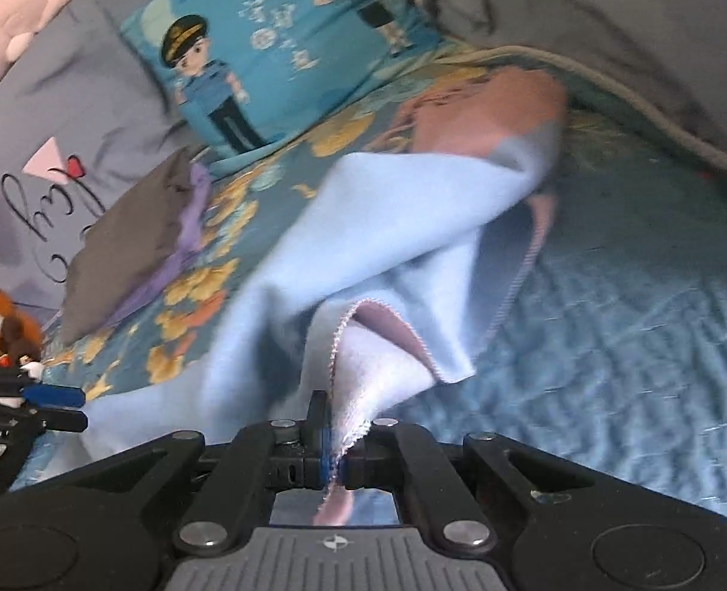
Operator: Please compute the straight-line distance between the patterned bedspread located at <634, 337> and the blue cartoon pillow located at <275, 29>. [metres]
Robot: 0.568 meters
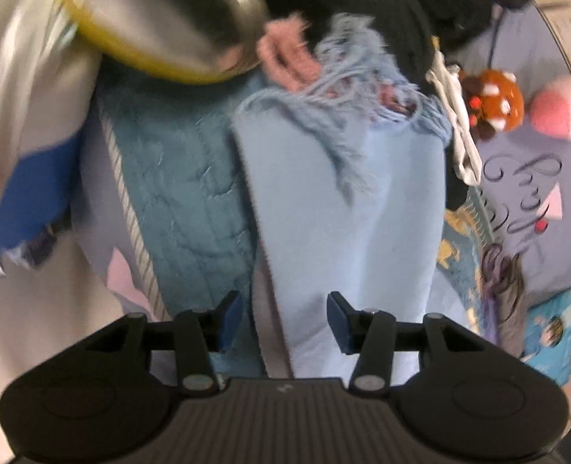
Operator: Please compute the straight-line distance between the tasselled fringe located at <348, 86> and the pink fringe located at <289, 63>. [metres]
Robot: 0.050 meters
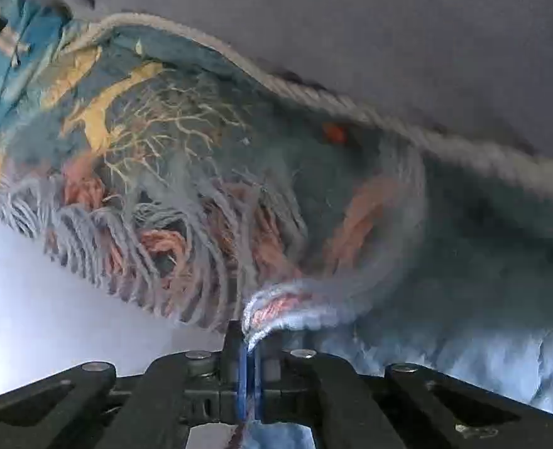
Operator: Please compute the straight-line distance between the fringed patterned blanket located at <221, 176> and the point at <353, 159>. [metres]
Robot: 0.063 meters
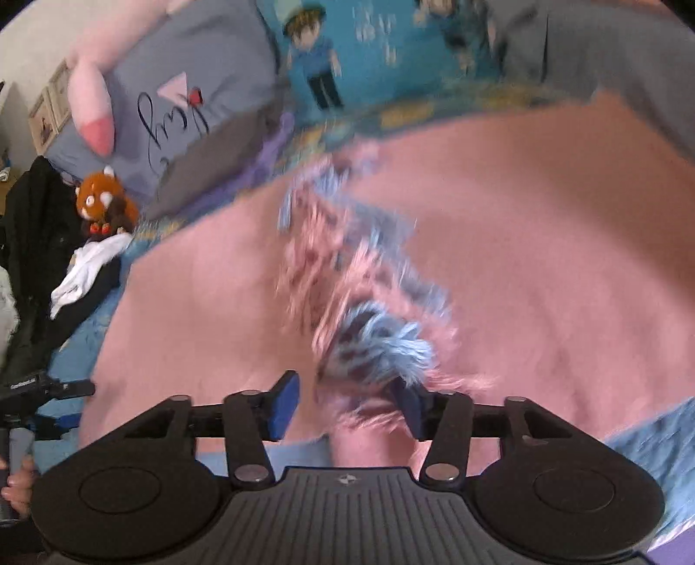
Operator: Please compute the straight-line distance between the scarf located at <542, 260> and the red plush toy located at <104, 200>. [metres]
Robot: 0.911 meters
